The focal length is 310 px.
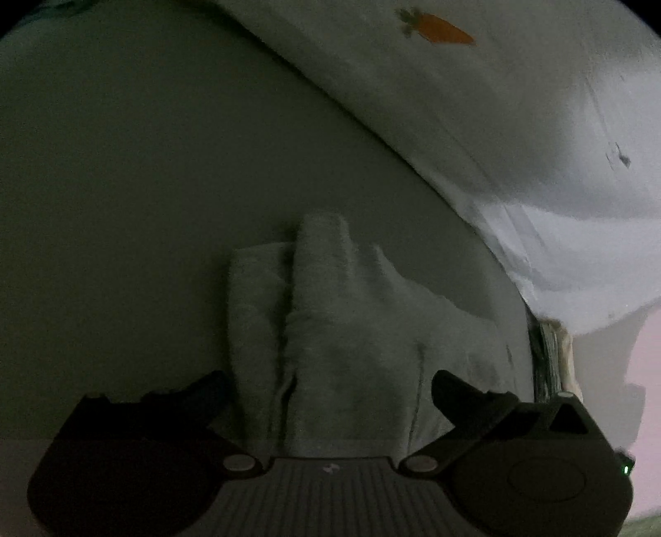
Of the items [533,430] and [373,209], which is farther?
[373,209]

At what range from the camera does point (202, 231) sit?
200 mm

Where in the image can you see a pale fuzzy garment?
(331, 314)

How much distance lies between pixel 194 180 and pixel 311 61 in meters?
0.243

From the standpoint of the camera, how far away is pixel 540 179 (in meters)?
0.378

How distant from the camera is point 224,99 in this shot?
0.243m

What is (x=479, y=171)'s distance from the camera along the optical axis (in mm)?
404

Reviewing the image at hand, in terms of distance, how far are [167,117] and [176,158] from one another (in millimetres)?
47

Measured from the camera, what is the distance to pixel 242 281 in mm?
189

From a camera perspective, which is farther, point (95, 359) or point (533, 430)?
point (95, 359)

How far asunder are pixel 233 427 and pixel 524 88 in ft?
1.517

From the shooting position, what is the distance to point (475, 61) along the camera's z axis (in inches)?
9.96

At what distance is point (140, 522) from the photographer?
0.036 meters

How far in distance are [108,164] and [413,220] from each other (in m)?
0.365

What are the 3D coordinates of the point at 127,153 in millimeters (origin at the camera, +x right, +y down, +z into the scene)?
(-150, -107, 168)

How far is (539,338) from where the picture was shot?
0.643m

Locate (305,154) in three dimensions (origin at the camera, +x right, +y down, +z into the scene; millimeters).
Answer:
(-29, -154, 300)

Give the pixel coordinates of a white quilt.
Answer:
(474, 123)

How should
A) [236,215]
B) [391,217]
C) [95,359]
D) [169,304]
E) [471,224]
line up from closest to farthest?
1. [95,359]
2. [169,304]
3. [236,215]
4. [391,217]
5. [471,224]
